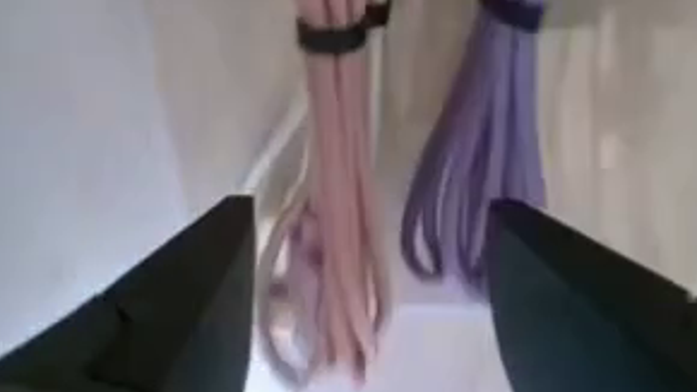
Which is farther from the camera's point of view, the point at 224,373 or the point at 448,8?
the point at 448,8

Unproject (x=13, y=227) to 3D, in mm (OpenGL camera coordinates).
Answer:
(-87, -8, -199)

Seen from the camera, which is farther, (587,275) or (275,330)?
(275,330)

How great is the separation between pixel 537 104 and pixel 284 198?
5.8 centimetres

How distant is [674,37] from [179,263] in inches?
4.37

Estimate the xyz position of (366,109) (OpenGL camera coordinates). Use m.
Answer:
(0.003, 0.017, -0.154)

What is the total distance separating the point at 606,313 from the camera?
7.5 cm

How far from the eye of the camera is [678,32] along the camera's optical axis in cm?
14.9

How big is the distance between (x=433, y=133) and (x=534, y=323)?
7.4cm

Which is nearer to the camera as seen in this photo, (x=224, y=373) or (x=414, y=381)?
(x=224, y=373)

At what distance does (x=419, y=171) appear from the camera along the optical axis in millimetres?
164

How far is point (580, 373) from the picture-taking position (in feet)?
0.267

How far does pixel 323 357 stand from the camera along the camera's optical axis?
182 mm

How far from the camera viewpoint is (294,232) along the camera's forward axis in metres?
0.173

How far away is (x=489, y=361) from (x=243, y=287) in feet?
0.382

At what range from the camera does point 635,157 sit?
0.163m

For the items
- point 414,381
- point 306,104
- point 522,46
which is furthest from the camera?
point 414,381

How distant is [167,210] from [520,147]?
0.086 m

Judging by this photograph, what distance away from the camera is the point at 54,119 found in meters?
0.180

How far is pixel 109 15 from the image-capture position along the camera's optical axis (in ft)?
0.539

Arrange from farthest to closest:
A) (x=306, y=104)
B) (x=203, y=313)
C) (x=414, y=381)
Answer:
1. (x=414, y=381)
2. (x=306, y=104)
3. (x=203, y=313)

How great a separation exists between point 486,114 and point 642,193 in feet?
0.138

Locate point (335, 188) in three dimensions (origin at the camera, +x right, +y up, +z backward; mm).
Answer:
(-3, 2, -159)
